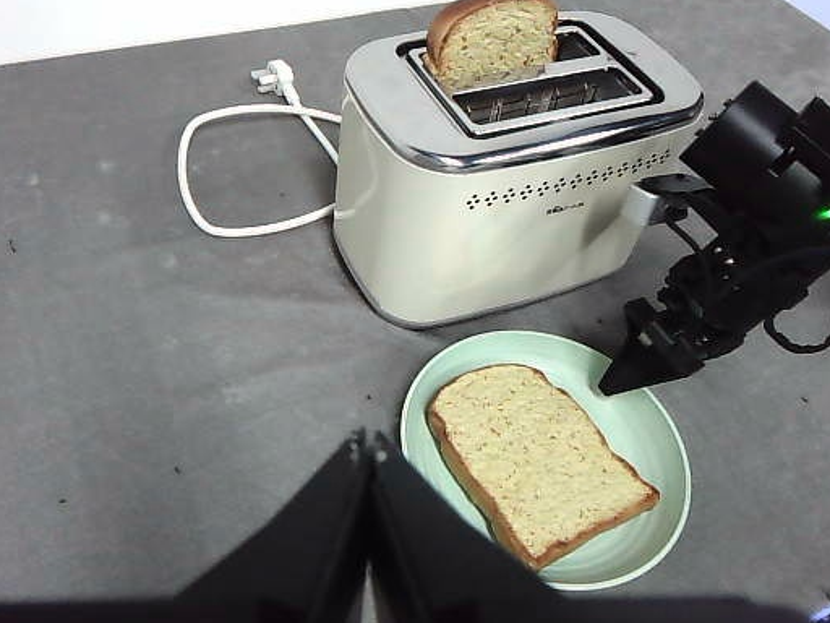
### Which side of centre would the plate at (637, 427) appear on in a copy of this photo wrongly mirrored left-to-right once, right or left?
Left

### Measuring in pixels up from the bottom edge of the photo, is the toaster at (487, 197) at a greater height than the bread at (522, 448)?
Yes

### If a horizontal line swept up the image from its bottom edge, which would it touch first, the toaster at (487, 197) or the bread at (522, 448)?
The bread

